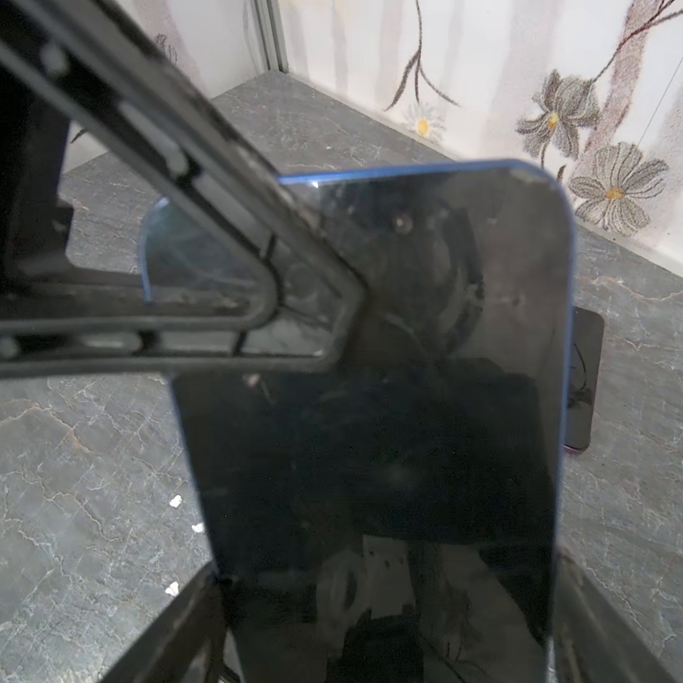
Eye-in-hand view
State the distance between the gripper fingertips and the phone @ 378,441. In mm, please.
roughly 37 mm
